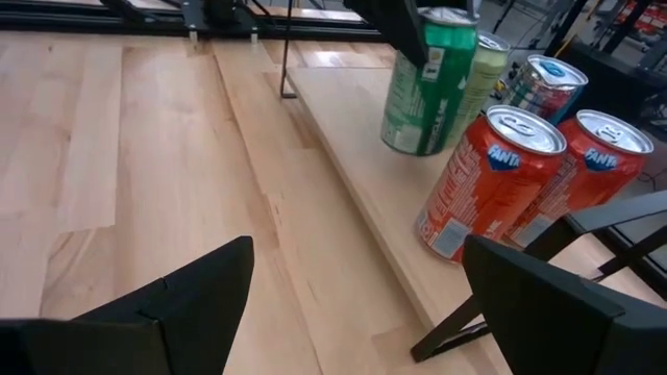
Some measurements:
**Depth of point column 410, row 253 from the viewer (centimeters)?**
29.0 cm

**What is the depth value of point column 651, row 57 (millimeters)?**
2127 mm

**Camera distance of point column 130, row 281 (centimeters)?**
27.1 cm

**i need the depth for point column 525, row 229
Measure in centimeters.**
30.4 cm

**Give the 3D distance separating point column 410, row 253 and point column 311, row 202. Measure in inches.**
5.1 in

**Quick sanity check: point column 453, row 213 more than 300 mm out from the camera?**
Nope

